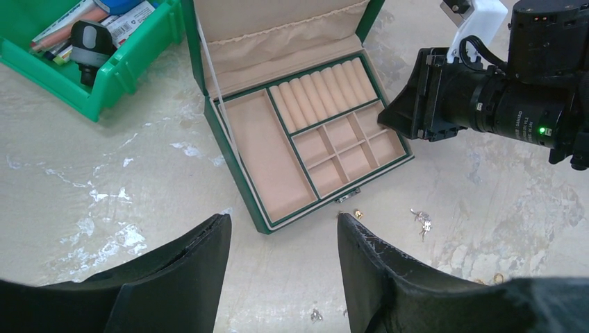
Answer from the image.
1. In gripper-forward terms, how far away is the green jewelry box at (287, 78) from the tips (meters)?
0.252
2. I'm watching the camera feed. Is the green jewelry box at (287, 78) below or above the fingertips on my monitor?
above
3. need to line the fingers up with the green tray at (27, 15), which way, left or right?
left
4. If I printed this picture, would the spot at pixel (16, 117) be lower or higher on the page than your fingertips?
higher
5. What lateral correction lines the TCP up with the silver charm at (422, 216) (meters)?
right: 0.203
